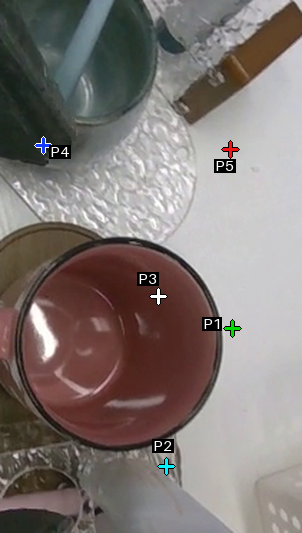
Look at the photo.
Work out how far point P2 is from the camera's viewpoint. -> 11.3 inches
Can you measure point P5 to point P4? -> 12.2 inches
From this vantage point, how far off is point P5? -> 17.3 inches
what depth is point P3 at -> 11.4 inches
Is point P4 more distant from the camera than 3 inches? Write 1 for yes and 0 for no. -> 1
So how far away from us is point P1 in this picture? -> 16.8 inches
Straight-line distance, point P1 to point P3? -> 5.9 inches
